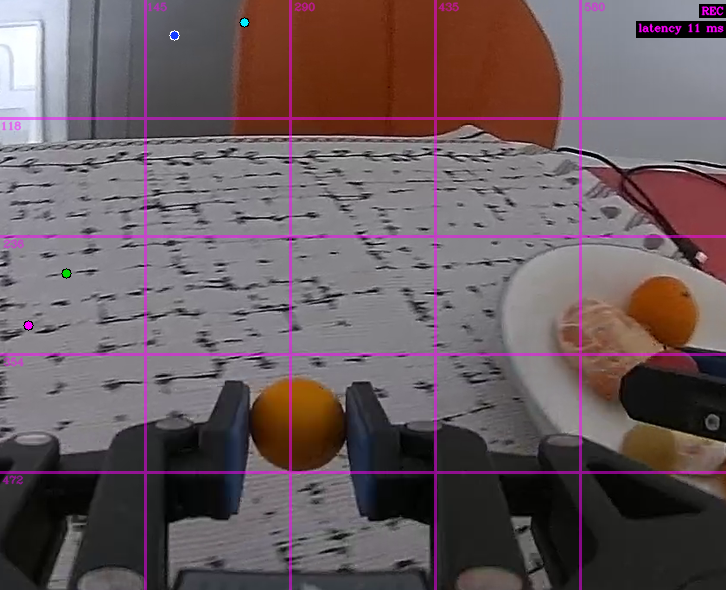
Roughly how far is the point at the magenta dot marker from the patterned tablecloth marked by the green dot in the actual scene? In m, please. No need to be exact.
roughly 0.04 meters

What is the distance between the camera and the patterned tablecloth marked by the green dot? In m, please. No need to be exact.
roughly 0.29 meters

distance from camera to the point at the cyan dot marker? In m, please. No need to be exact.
roughly 0.60 meters

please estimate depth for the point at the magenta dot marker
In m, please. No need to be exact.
roughly 0.26 meters

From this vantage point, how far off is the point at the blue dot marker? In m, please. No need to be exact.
roughly 1.50 meters

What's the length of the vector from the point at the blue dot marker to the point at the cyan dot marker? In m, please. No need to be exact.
roughly 1.04 meters

